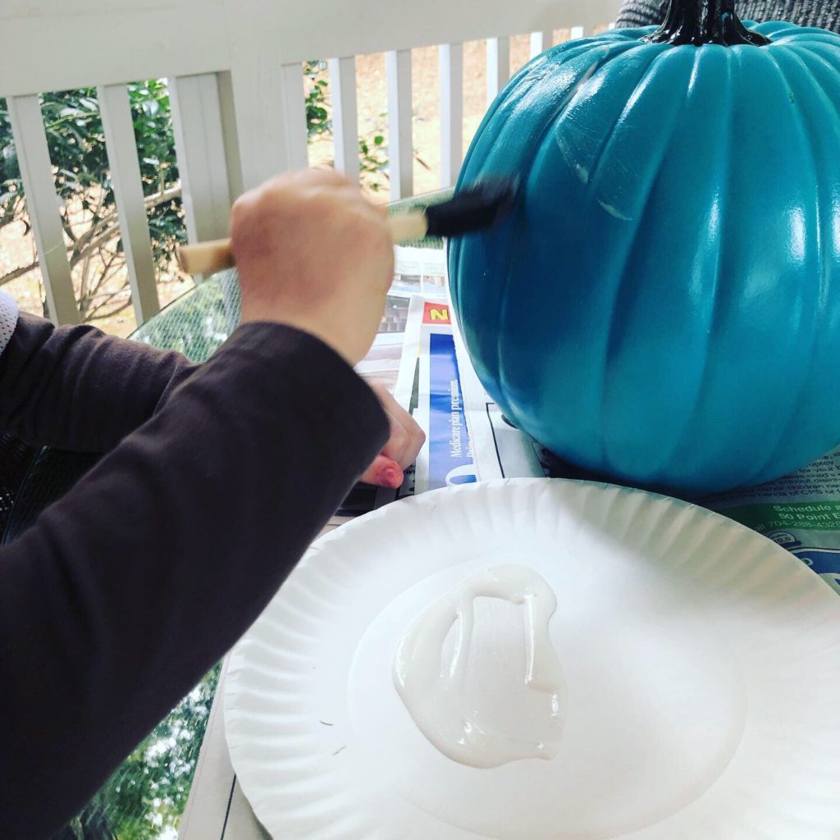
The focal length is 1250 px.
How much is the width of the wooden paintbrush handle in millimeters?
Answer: 11 mm
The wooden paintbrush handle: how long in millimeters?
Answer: 108 mm
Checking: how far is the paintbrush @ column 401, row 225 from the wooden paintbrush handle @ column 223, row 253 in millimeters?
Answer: 78 mm
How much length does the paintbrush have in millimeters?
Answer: 153 mm
